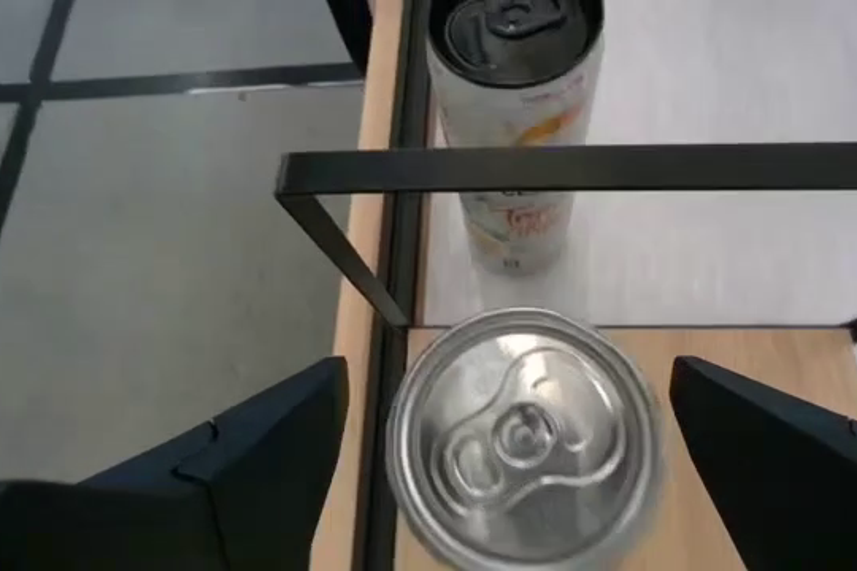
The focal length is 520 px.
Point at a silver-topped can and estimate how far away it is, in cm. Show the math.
Location: (524, 459)
Edges: (388, 439), (659, 439)
Apparent size = 659 - 388 = 271 px
Physical size ≈ 5.6 cm
Depth = focal length * physical size / apparent size = 520 * 5.6 / 271 = 10.7 cm
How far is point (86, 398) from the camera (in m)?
1.128
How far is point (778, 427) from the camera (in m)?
0.075
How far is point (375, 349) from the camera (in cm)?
27.4
